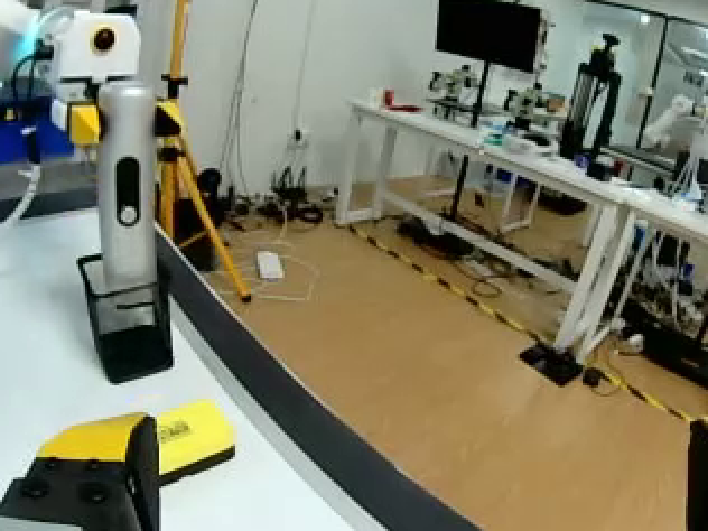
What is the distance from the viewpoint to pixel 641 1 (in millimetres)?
4220

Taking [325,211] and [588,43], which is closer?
[325,211]

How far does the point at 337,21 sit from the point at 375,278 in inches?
68.70

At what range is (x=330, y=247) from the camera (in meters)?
2.538

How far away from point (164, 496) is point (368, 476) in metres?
0.163

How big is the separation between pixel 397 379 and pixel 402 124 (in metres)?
1.291

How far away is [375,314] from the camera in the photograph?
2.025 metres

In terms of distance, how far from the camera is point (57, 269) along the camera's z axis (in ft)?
1.765

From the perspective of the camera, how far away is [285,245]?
2485 mm

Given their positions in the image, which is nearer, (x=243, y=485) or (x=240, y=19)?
(x=243, y=485)

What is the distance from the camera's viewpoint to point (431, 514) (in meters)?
0.328

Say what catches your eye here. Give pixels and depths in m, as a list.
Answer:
- probe (126,198): 0.344 m

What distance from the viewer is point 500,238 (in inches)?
118.83

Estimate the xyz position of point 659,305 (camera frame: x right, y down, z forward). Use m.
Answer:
(1.728, 0.270, 2.291)

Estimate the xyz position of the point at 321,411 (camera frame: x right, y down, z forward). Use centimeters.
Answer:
(-3.2, 13.4, 42.2)

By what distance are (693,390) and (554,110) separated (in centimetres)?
241.5

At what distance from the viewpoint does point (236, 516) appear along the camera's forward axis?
301mm

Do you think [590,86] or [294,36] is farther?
[590,86]
